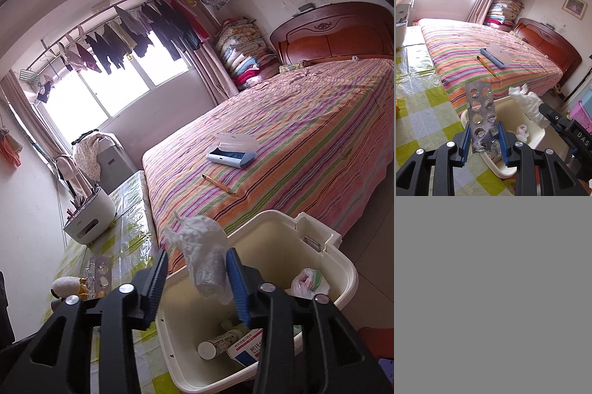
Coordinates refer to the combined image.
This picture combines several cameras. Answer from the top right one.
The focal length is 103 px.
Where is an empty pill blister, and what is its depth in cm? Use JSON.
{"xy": [481, 114], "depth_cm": 11.2}
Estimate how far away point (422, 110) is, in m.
0.194
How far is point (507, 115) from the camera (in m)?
0.360
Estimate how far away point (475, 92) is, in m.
0.116
